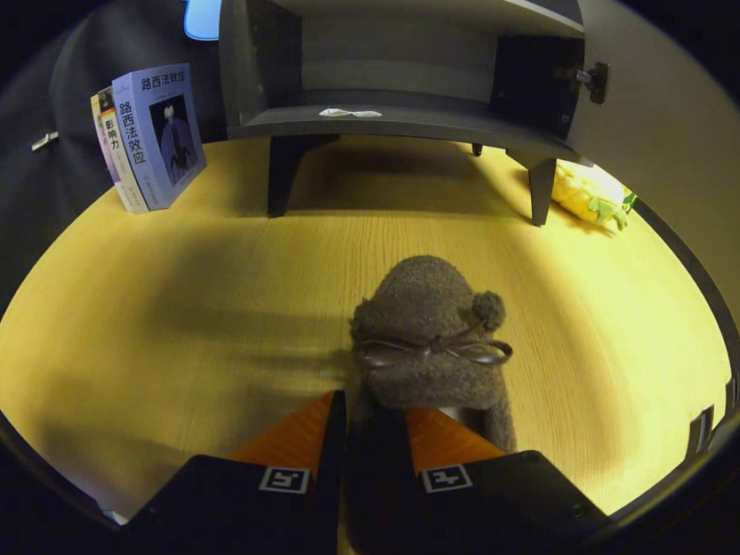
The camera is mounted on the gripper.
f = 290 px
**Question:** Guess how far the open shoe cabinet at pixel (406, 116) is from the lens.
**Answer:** 8.6 in

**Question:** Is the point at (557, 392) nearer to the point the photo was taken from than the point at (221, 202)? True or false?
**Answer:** True

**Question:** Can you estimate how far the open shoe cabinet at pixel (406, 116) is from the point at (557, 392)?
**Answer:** 11.2 in

